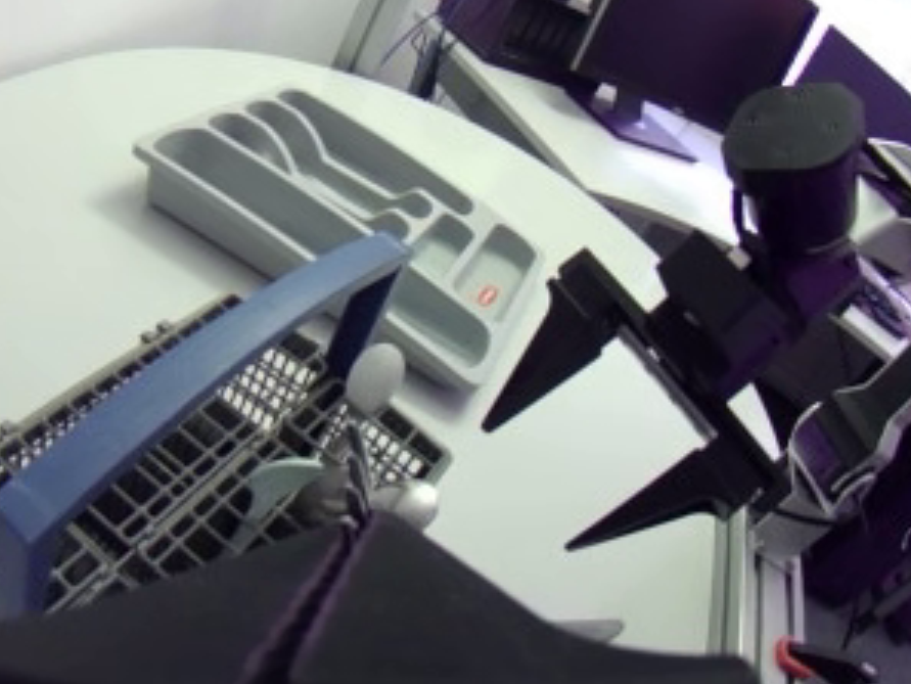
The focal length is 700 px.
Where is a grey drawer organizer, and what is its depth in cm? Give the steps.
Position in the image: (277, 173)
Edge pixels: (184, 119), (511, 321)
Size in pixels = √((511 - 184)² + (321 - 119)²) = 384 px
Real size ≈ 36.7 cm
Depth = focal length · real size / size in pixels = 700 · 36.7 / 384 = 66.9 cm
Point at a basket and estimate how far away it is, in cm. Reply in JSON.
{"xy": [154, 526], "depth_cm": 25.4}
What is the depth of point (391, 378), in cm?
34.5
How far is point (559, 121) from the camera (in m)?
1.329
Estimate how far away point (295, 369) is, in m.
0.354
